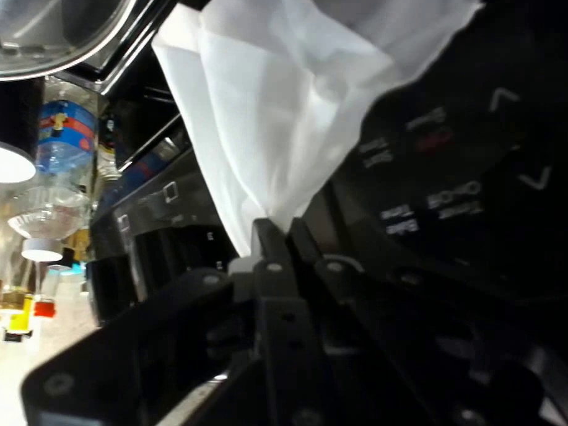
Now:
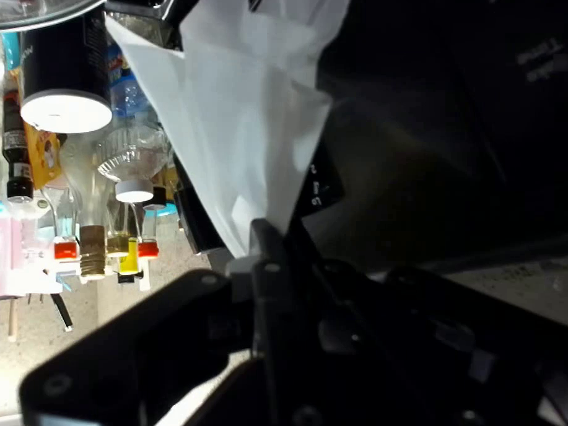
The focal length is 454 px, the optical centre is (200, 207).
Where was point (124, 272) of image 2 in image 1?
[12, 330]
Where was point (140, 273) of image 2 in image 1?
[30, 332]
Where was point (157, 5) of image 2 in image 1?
[98, 81]
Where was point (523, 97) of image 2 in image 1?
[386, 242]
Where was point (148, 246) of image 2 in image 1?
[44, 306]
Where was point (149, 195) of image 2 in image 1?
[57, 256]
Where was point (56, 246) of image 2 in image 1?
out of view
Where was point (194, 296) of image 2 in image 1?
on the gripper
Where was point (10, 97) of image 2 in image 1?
out of view
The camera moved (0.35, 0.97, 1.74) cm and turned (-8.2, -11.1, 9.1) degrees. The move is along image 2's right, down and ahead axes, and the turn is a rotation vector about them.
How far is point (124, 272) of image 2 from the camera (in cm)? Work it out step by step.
Match in image 1: (12, 330)
Lens distortion: small
Corrected for the turn = (12, 330) rotated by (8.2, 11.1, -9.1) degrees = (127, 277)
Disparity in y = 277 - 272 = 5 px, too small to triangulate
Depth by eye: about 72.9 cm
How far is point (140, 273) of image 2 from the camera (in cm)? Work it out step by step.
Match in image 1: (30, 332)
Lens distortion: small
Corrected for the turn = (30, 332) rotated by (8.2, 11.1, -9.1) degrees = (143, 277)
Disparity in y = 277 - 273 = 4 px, too small to triangulate
Depth by eye: about 106.1 cm
